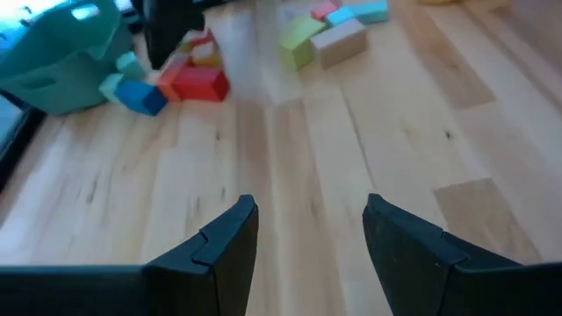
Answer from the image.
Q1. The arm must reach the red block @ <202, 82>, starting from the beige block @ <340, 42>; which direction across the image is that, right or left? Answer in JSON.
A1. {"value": "left"}

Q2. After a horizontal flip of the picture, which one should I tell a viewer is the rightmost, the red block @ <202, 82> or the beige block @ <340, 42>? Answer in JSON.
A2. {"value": "the red block"}

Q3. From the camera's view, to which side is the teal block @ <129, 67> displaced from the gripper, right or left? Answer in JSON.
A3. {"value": "left"}

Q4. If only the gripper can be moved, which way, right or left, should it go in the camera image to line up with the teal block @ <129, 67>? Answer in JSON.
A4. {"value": "left"}

